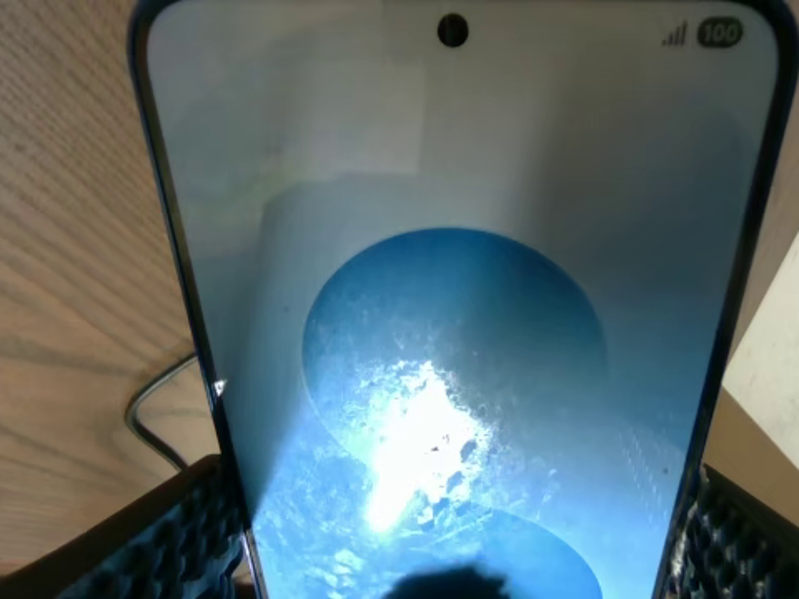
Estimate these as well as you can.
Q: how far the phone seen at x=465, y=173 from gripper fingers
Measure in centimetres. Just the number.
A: 5.7
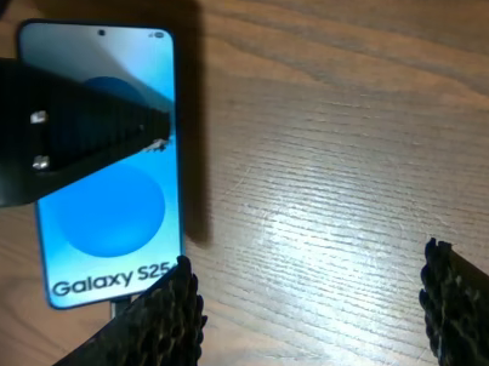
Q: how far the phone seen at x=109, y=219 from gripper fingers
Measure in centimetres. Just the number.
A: 16.8
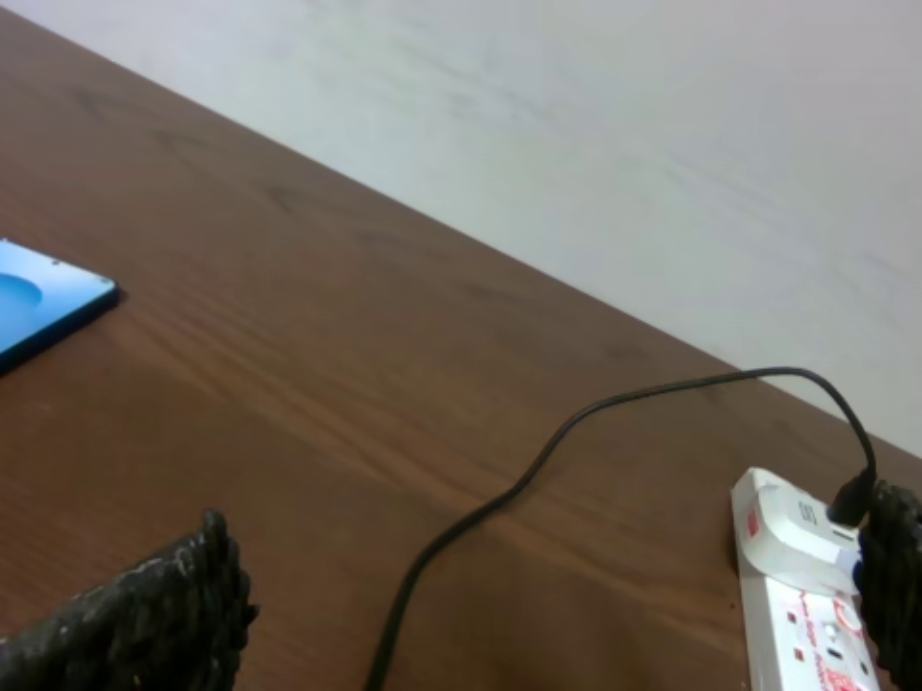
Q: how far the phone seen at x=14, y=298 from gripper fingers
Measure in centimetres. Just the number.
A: 34.8
